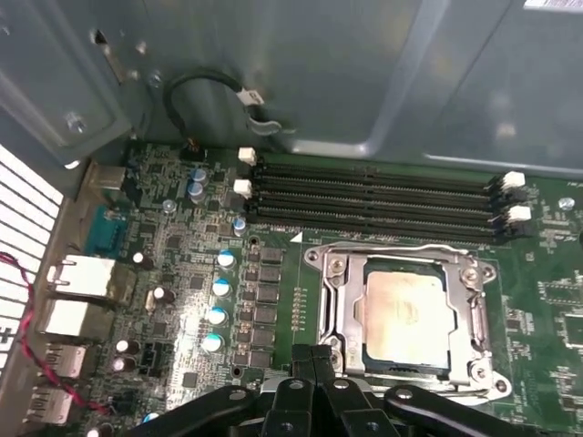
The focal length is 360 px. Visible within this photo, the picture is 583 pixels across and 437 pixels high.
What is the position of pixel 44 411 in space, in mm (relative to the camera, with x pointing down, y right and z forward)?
(79, -102, 149)

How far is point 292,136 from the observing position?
21.0 centimetres

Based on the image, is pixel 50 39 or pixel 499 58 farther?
pixel 499 58

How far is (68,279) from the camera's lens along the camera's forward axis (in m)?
0.156

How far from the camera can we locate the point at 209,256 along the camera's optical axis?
192 mm

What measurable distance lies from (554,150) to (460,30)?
4.19 inches

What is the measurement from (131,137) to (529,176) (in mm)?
237

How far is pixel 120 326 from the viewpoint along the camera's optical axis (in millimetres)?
177

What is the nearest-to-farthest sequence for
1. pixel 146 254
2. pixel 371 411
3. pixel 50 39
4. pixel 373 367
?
pixel 371 411 → pixel 50 39 → pixel 373 367 → pixel 146 254

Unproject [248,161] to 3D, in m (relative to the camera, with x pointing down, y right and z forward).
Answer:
(-0.033, -0.022, 0.197)

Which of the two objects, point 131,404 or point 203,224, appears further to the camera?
point 203,224

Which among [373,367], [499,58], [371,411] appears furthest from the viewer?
[373,367]

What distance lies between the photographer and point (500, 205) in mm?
196

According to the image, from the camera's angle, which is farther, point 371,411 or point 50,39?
point 50,39

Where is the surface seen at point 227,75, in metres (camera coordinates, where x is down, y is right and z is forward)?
(-0.069, -0.029, 0.168)

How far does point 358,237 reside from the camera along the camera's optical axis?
0.650ft

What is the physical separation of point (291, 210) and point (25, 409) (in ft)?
0.485

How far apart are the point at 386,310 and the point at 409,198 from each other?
0.067 meters

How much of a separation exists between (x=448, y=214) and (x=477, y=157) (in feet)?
0.127

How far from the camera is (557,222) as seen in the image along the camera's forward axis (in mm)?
204

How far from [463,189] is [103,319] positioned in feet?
0.662

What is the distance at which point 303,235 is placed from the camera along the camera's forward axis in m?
0.198

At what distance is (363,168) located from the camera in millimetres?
212
